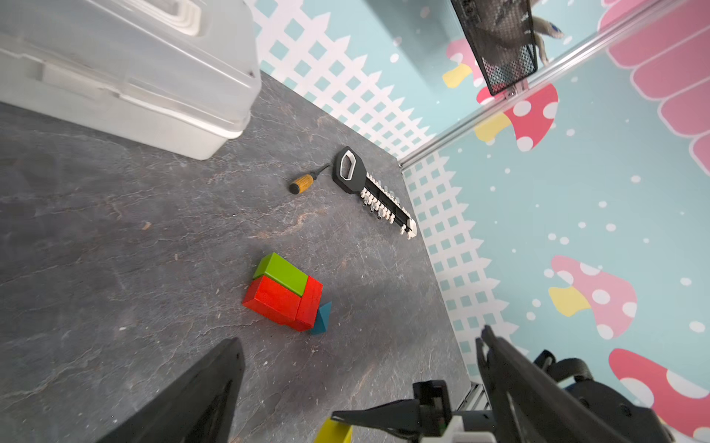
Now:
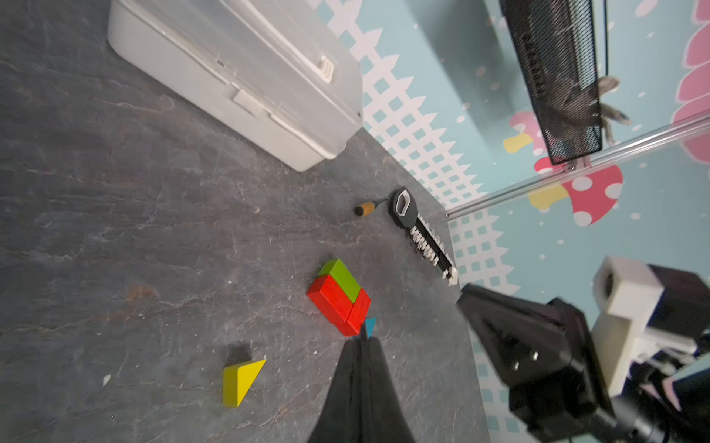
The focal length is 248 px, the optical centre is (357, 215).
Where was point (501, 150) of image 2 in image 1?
[442, 86]
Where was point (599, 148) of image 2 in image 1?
[535, 69]
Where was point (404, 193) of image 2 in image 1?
[348, 153]
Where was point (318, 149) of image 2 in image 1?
[213, 129]
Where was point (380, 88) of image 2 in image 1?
[294, 33]
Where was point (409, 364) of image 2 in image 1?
[377, 330]
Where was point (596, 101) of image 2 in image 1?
[527, 15]
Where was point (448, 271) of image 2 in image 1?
[406, 225]
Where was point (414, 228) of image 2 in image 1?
[364, 190]
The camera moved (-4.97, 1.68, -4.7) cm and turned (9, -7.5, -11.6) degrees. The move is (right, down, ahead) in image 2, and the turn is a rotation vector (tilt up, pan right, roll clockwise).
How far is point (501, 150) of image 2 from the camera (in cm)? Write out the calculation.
Same point in image 1: (442, 86)
Lens distortion: small, but non-square pixels can throw off triangulation
Depth ≈ 75.3 cm
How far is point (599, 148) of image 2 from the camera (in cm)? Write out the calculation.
Same point in image 1: (535, 69)
Lens distortion: small, but non-square pixels can throw off triangulation
Depth ≈ 49.7 cm
